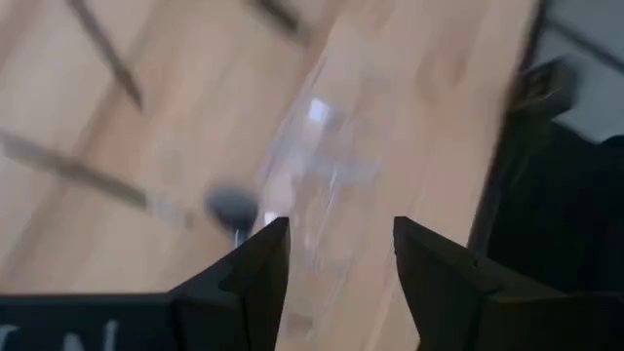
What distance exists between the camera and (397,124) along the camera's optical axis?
294 millimetres

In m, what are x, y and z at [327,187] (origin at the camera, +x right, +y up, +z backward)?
(0.011, -0.008, -0.271)

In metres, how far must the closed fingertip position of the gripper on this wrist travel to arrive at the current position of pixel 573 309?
0.073

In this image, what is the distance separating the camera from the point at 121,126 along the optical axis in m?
0.240

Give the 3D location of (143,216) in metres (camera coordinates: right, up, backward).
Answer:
(-0.128, -0.029, -0.236)

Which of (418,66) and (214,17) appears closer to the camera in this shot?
(214,17)

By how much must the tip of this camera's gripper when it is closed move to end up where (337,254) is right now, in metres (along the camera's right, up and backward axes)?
(0.010, -0.045, -0.157)

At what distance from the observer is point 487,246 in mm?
303

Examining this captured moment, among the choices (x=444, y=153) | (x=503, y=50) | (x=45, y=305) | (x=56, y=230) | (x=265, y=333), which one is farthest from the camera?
(x=503, y=50)

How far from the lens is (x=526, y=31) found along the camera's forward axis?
0.343 meters

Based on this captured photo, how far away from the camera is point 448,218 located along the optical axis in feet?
0.968

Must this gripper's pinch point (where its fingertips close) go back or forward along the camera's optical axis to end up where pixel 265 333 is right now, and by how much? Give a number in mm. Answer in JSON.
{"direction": "back", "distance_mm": 35}

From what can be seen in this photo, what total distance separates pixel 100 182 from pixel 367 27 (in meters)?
0.263

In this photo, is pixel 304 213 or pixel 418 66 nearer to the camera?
pixel 304 213

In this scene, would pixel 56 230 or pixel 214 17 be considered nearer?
pixel 56 230

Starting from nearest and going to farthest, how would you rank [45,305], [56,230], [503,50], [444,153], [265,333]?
1. [45,305]
2. [265,333]
3. [56,230]
4. [444,153]
5. [503,50]

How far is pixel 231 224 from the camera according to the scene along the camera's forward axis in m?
0.250

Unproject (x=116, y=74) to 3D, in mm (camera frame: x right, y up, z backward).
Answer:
(-154, 81, -243)

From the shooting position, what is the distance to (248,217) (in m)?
0.254

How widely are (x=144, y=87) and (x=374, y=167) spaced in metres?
0.201

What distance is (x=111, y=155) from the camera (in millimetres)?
236

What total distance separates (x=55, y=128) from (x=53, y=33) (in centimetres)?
7.3

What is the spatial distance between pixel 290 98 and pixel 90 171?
0.536ft

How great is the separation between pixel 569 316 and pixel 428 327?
45 millimetres

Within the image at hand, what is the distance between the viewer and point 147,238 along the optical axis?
0.235 metres

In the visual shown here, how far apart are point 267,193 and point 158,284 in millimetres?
105

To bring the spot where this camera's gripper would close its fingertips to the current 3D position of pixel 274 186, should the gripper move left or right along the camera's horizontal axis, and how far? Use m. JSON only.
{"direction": "left", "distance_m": 0.043}
